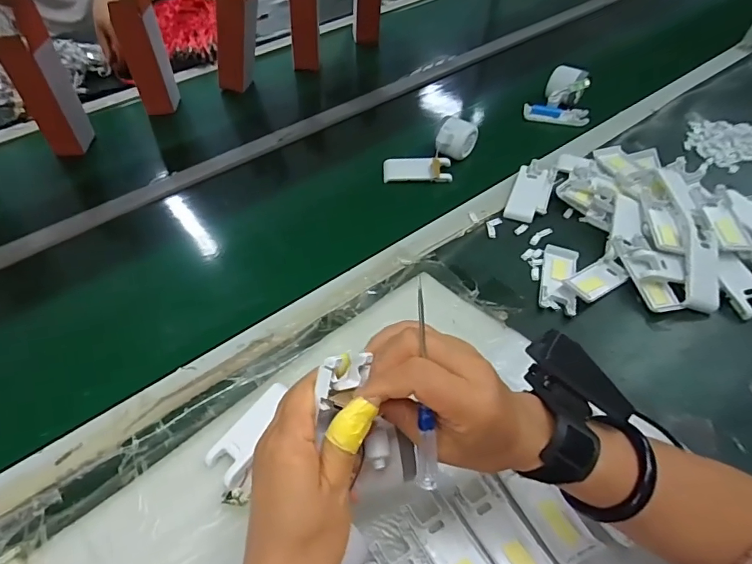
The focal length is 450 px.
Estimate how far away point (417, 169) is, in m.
0.697
